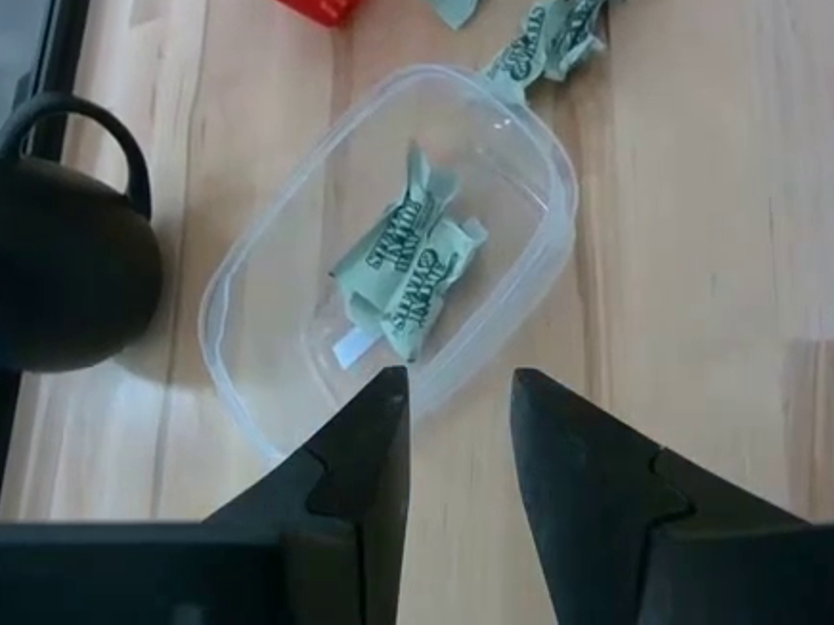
- Give the position of the mug in the camera frame (x right, y down, z forward), in cm.
= [-16.3, -0.3, 25.4]
